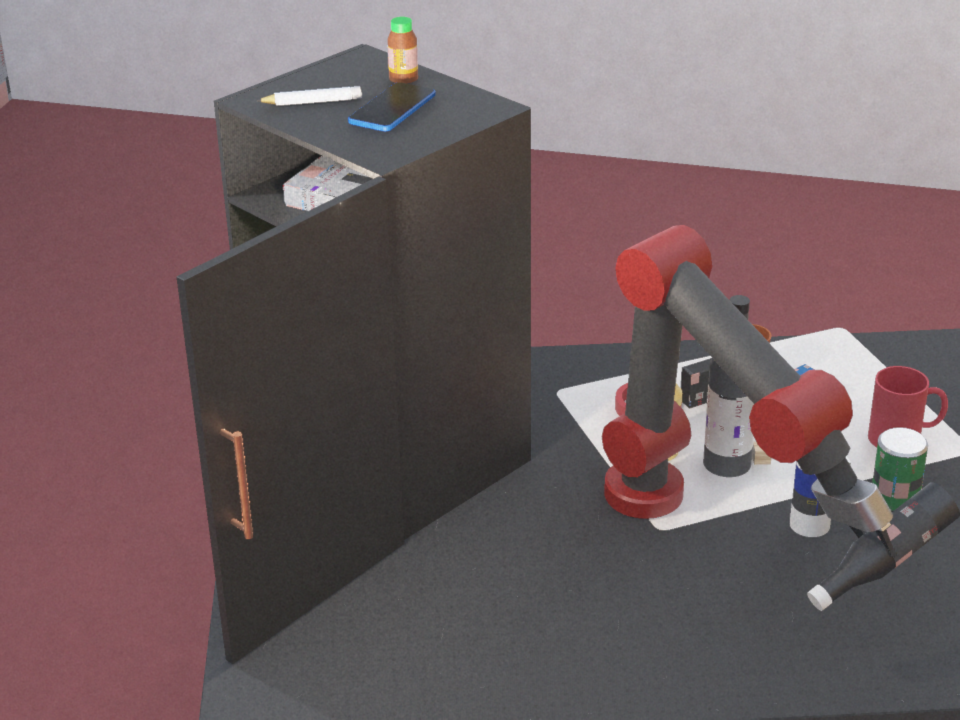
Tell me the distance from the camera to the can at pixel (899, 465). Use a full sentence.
From the lens, the can at pixel (899, 465) is about 2.54 m away.
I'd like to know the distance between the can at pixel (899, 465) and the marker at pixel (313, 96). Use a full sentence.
The distance separating the can at pixel (899, 465) and the marker at pixel (313, 96) is roughly 1.02 m.
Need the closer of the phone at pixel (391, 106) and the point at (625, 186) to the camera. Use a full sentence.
Comparing the phone at pixel (391, 106) with the point at (625, 186), the nearer to the camera is the phone at pixel (391, 106).
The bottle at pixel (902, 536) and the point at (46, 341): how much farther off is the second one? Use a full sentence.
Relative to the camera, the point at (46, 341) is deeper than the bottle at pixel (902, 536) by 2.13 m.
